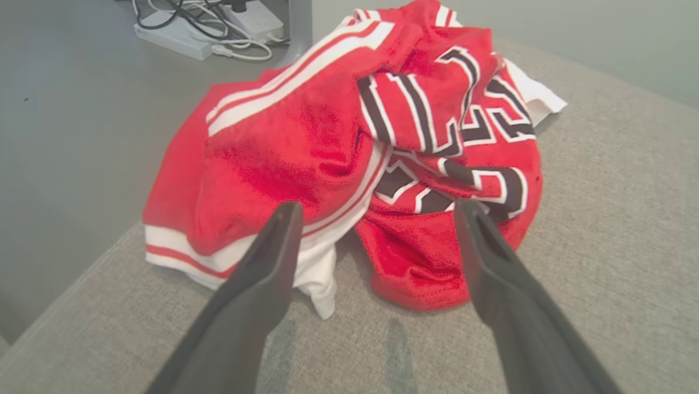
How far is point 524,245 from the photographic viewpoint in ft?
0.63

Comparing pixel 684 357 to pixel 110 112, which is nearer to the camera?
pixel 684 357

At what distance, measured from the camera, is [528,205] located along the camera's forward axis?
18.3cm

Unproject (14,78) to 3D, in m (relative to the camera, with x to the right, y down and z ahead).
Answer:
(-0.725, -0.256, 0.853)

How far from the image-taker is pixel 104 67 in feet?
2.93

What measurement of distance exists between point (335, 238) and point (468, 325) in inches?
2.80

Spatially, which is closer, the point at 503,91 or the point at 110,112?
the point at 503,91

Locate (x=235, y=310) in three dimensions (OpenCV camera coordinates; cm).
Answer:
(-2.1, 2.1, 7.4)

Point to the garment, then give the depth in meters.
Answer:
[370,145], 0.156 meters

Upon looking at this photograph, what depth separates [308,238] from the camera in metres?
0.16

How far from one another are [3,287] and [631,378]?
749mm

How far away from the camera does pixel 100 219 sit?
25.57 inches

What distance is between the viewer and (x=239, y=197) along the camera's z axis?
145mm

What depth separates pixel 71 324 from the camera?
181mm

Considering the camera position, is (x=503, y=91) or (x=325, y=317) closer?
(x=325, y=317)

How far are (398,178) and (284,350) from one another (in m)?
0.09

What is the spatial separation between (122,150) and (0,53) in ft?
1.58

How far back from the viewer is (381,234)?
0.17 m
